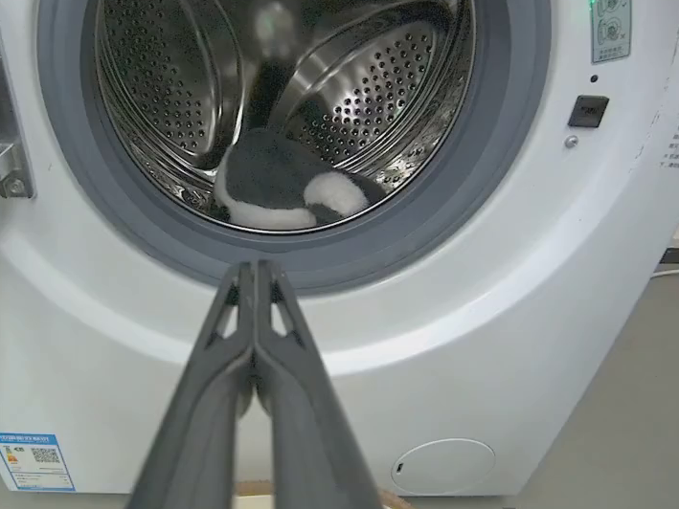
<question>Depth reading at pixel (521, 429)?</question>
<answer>Pixel (521, 429) appears at a camera distance of 0.518 m.</answer>
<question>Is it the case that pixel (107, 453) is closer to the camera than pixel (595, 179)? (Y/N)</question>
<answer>N</answer>
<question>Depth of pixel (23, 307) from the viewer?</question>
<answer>From the viewpoint of this photo, pixel (23, 307) is 0.352 m away.</answer>
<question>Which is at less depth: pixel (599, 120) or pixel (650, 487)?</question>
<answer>Comparing how far pixel (599, 120) and pixel (650, 487) are from the camera, the nearer is pixel (599, 120).</answer>
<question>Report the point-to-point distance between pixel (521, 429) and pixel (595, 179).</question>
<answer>A straight line from pixel (521, 429) to pixel (595, 179) would be 0.276 m long.</answer>
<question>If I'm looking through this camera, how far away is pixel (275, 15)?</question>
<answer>The distance between the camera and pixel (275, 15) comes out to 0.615 m.</answer>
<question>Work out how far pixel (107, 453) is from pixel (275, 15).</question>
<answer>distance from pixel (107, 453) to pixel (275, 15) is roughly 0.578 m</answer>
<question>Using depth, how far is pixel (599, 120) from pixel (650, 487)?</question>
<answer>Taking depth into account, pixel (599, 120) and pixel (650, 487) are 0.553 m apart.</answer>
